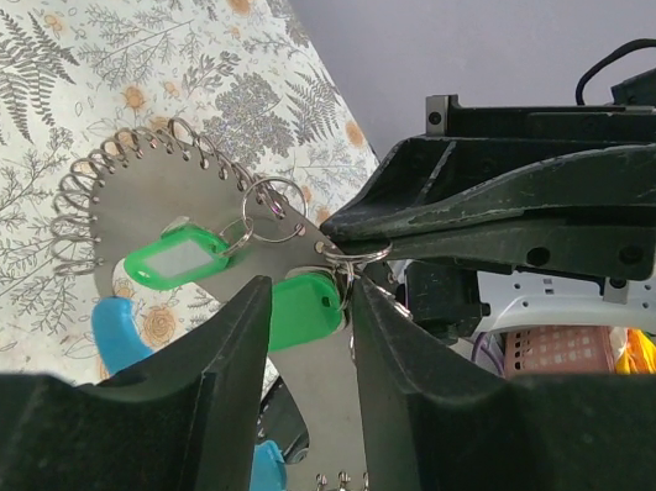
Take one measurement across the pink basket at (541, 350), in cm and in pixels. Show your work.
Physical span ≈ 17.1 cm
Edges: (506, 352), (610, 347)
Span in pixels = √((610 − 506)² + (352 − 347)²) = 104 px
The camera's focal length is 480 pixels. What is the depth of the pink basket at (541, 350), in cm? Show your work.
Distance = focal length × physical span / span in pixels = 480 × 17.1 / 104 = 78.9 cm
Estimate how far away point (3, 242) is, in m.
0.305
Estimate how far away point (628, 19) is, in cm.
58.4
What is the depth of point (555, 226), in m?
0.175
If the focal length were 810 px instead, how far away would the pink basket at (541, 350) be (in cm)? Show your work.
Distance = focal length × physical span / span in pixels = 810 × 17.1 / 104 = 133.2 cm
